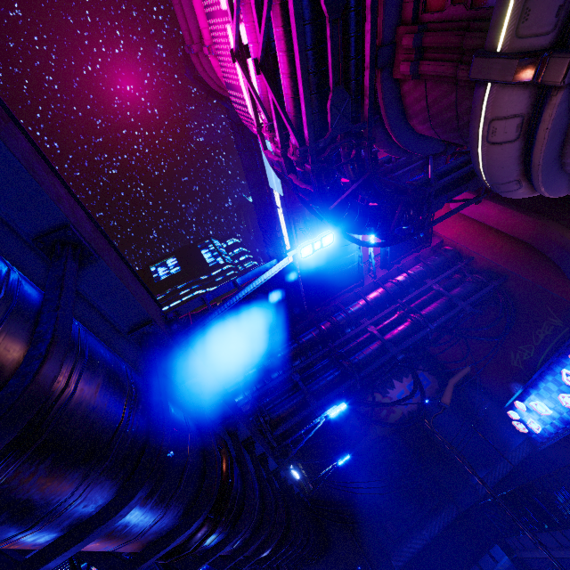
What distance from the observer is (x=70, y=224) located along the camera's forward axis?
2691mm

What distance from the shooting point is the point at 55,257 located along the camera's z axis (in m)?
2.55

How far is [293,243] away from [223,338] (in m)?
31.9

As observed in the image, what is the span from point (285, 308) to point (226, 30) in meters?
13.6

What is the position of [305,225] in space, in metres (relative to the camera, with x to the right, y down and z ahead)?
(2.76, -8.16, 39.25)

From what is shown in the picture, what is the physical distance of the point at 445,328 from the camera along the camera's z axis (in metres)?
16.6

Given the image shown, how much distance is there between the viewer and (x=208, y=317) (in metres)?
4.47

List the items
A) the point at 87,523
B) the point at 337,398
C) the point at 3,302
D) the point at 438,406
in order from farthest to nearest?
the point at 337,398 > the point at 438,406 > the point at 87,523 > the point at 3,302

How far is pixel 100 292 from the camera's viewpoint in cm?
321

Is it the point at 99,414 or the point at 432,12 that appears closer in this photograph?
the point at 99,414

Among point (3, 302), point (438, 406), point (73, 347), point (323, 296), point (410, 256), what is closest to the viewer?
point (3, 302)

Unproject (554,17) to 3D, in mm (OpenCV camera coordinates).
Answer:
(4594, -4563, 4859)

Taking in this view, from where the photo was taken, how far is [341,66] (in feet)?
24.8

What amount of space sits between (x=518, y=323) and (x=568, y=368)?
319 centimetres

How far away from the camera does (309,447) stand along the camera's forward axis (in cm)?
2473

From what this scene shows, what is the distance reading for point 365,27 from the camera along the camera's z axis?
735 centimetres

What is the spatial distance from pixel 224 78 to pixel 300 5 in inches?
458

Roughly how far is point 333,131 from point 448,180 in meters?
7.09

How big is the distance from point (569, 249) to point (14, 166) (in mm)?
20268

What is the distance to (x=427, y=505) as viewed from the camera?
1941cm

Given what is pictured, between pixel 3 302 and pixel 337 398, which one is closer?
pixel 3 302

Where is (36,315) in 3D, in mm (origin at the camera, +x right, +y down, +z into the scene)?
(-1771, 219, 2035)

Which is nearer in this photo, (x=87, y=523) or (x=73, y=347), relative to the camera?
(x=73, y=347)
